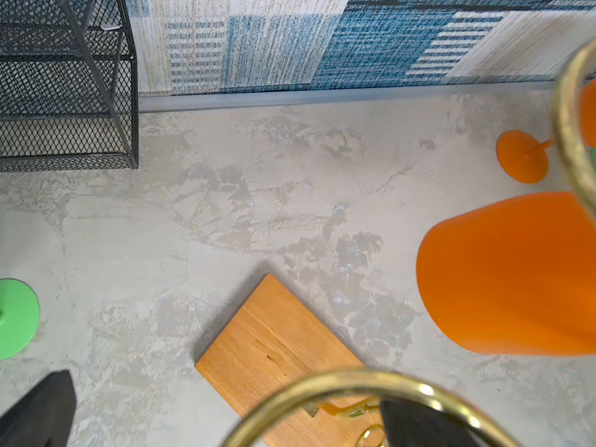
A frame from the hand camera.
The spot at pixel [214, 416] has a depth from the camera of 0.343 m.
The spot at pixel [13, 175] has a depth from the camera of 0.325 m.
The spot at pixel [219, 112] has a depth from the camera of 0.421 m.
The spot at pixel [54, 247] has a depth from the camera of 0.324 m.
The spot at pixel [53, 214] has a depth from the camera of 0.331 m.
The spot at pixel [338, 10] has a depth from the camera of 0.374 m.
